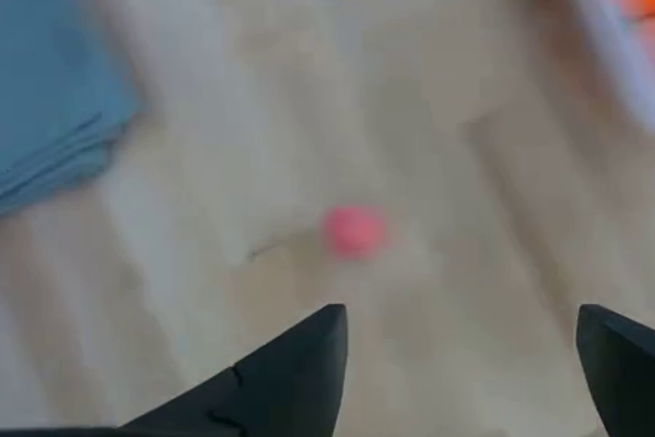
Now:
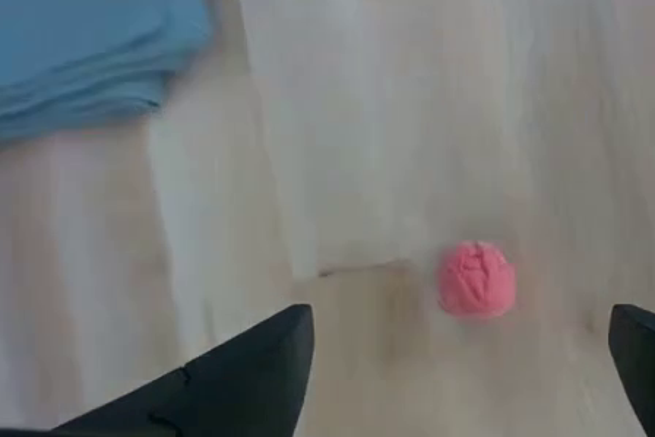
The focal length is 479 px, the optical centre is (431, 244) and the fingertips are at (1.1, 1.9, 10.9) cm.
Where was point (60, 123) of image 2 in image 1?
[36, 194]
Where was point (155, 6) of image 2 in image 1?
[86, 97]
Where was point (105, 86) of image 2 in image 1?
[66, 160]
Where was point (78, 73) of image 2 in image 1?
[43, 155]
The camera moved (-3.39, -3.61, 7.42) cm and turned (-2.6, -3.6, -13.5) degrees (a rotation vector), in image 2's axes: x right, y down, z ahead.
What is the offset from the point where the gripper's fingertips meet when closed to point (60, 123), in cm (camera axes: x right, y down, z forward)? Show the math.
Match in image 1: (36, 194)
Lens distortion: small
Without the rotation = (36, 194) rotated by (2.6, 3.6, 13.5) degrees = (104, 91)
Shift in x = 104 - 60 = 44 px
Pixels from centre = 104 - 431 = -327 px
Depth = (focal length * move right - pixels from centre * move ahead) / shift = (479 * (-3.39) - (-327) * 7.42) / 44 = (-1623.81 - (-2426.34)) / 44 = 802.53 / 44 = 18.2 cm
Right of the camera ≈ -14.3 cm
Down from the camera ≈ -4.6 cm
Offset = (right, down, depth) - fingertips = (-14.3, -4.6, 18.2) - (1.1, 1.9, 10.9) = (-15.4, -6.5, 7.3) cm
Is that point where the fingertips would close? no
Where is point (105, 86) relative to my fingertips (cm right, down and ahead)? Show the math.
Match in image 1: (66, 160)
Lens distortion: small
Without the rotation = (66, 160) rotated by (2.6, 3.6, 13.5) degrees = (138, 64)
Shift in x = 138 - 105 = 33 px
Pixels from centre = 138 - 431 = -293 px
Depth = (focal length * move right - pixels from centre * move ahead) / shift = (479 * (-3.39) - (-293) * 7.42) / 33 = (-1623.81 - (-2174.06)) / 33 = 550.25 / 33 = 16.7 cm
Right of the camera ≈ -11.5 cm
Down from the camera ≈ -5.6 cm
Offset = (right, down, depth) - fingertips = (-11.5, -5.6, 16.7) - (1.1, 1.9, 10.9) = (-12.6, -7.5, 5.8) cm
Is that point where the fingertips would close? no
